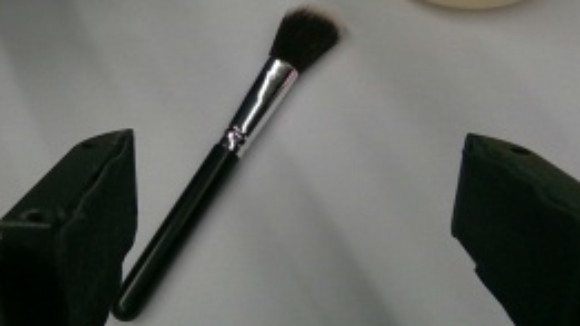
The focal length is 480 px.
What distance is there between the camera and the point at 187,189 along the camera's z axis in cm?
19.1

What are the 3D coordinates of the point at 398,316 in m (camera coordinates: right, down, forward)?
(0.038, 0.054, 0.180)

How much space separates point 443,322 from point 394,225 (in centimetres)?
3.7

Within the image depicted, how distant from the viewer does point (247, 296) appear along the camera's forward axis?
0.184m

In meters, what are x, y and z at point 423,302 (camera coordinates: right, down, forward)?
(0.047, 0.050, 0.182)

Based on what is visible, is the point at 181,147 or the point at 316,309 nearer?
the point at 316,309

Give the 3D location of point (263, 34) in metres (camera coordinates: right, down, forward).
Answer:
(-0.013, -0.061, 0.223)

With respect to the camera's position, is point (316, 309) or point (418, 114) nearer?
point (316, 309)

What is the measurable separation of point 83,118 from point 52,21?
0.062m

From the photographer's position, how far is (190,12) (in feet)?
0.753

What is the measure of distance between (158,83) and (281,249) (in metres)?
0.094

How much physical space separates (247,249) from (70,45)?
0.134 metres

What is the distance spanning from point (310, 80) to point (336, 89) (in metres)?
0.012

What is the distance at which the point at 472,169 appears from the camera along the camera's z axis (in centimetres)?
9.8

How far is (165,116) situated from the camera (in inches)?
8.30

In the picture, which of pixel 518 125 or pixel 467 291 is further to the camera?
pixel 518 125

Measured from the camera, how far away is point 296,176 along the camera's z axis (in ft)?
0.653

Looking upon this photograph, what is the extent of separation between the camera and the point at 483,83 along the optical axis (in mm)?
210

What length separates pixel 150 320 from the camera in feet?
0.599

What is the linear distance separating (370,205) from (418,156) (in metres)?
0.029

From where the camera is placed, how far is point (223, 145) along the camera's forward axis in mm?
197
